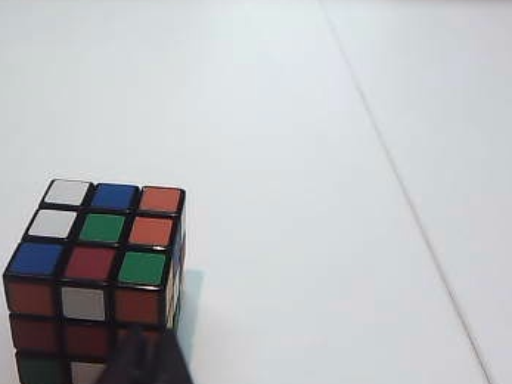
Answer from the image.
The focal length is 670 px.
How far in the gripper's pointing direction does the cube at (101,278) lie beyond the fingertips? Measure in mm. Format: JSON

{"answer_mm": 103}

Compute the lateral displacement of the cube at (101,278) from the center of the fingertips. Measure in mm. Format: JSON Positive means right.

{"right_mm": -34}

